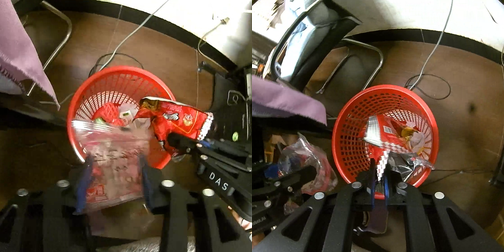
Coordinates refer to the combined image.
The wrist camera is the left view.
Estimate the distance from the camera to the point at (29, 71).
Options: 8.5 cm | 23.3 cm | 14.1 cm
8.5 cm
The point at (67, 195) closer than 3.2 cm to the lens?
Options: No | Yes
No
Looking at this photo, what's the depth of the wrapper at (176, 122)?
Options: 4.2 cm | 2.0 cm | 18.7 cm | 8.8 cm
18.7 cm
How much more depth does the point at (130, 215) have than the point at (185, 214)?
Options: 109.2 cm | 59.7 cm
59.7 cm
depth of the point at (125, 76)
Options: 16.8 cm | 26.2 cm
26.2 cm
